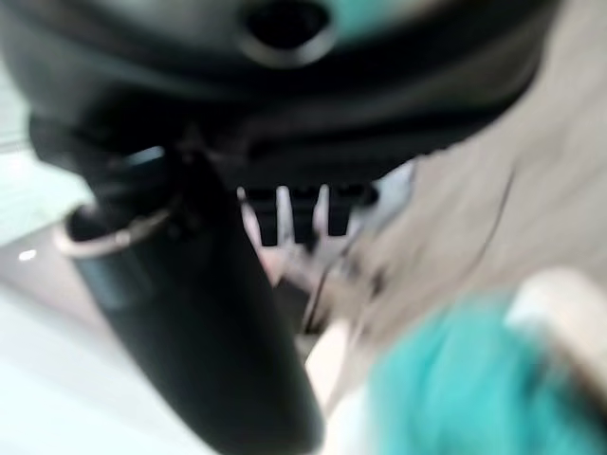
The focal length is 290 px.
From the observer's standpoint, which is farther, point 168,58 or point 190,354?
point 190,354

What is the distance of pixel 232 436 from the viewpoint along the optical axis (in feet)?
0.240

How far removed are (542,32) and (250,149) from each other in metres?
0.056

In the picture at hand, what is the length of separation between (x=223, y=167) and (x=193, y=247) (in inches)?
0.79

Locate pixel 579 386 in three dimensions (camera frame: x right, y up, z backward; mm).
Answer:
(209, -113, -213)

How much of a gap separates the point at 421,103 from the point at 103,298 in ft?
0.235

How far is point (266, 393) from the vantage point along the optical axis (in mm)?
75

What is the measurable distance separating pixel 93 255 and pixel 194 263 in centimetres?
1.7

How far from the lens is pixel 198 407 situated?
2.74 inches

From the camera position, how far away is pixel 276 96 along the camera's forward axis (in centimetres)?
4.9

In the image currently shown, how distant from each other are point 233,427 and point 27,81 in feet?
0.275

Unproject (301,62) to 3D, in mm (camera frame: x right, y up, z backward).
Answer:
(0, 28, -46)

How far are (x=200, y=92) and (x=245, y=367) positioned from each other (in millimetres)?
60

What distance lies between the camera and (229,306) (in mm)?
63

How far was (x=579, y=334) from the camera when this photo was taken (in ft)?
0.779

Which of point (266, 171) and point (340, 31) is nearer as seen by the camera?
point (340, 31)

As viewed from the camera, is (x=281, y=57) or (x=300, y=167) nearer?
(x=281, y=57)

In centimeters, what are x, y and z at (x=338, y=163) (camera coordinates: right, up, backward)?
(0.8, 1.7, -6.7)

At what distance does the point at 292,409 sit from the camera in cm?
7.9

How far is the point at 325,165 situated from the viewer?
68mm

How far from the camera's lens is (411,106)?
0.055 metres
